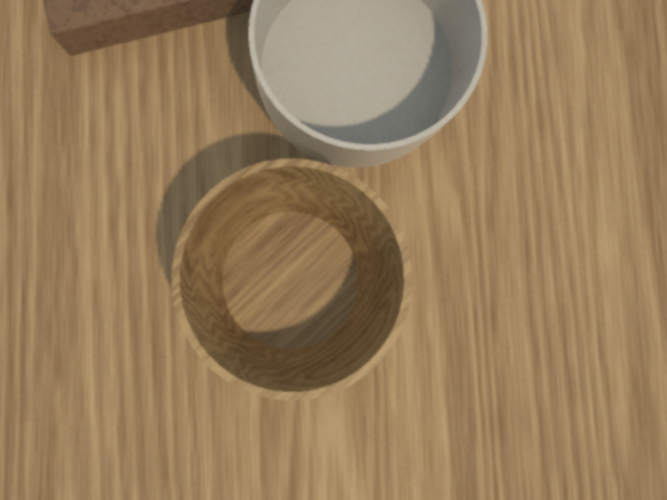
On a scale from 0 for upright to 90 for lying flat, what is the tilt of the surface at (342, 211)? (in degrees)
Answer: approximately 13 degrees
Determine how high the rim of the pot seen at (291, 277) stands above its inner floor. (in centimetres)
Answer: approximately 6.6 centimeters
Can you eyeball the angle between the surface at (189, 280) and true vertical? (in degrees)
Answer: approximately 9 degrees
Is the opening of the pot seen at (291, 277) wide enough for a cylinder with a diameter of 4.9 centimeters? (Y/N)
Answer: Y
